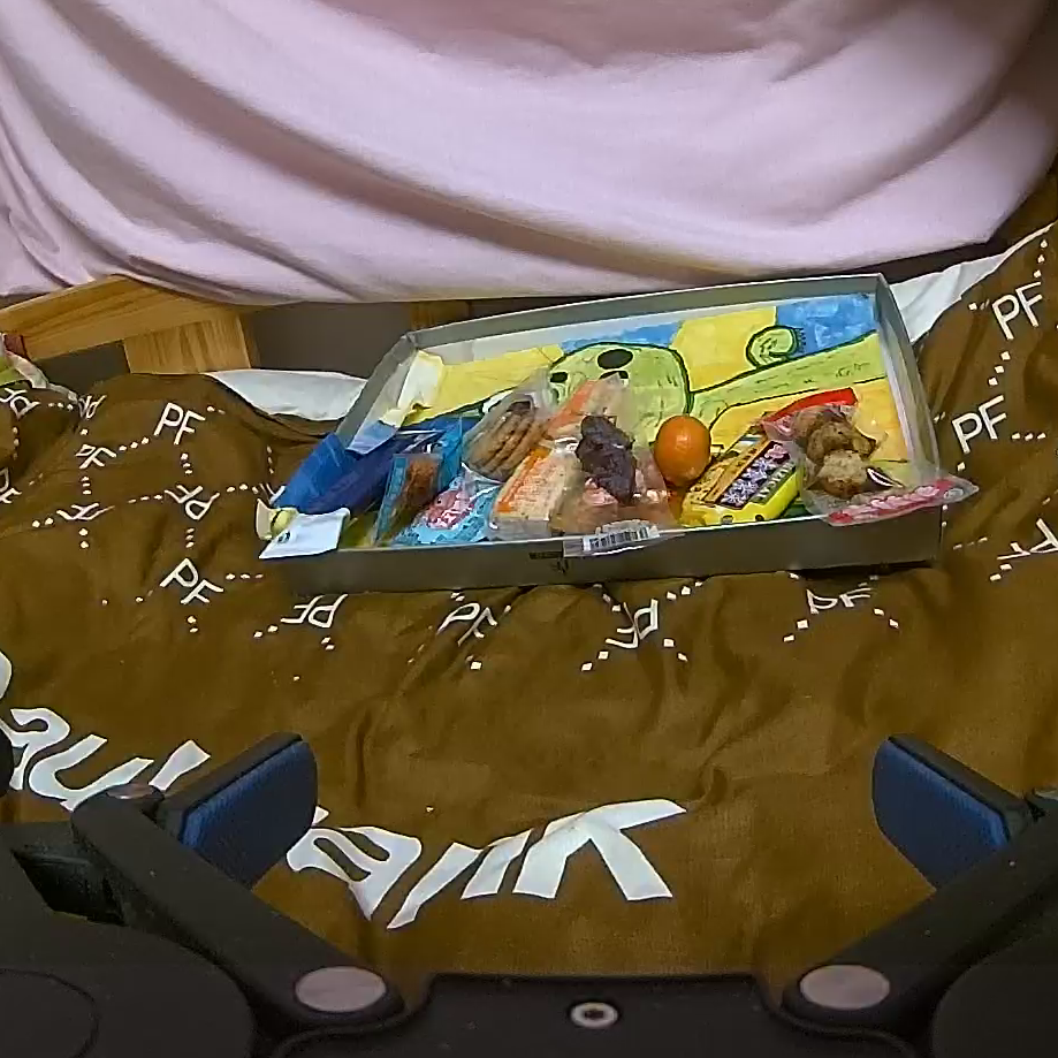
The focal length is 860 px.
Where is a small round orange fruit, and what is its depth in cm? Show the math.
Pixel: (684, 443)
Edges: (682, 416), (682, 487)
Apparent size = 487 - 416 = 71 px
Real size ~ 3.7 cm
Distance = focal length * real size / apparent size = 860 * 3.7 / 71 = 44.8 cm
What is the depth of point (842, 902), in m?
0.24
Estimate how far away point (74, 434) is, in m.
0.56
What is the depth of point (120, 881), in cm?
6.7
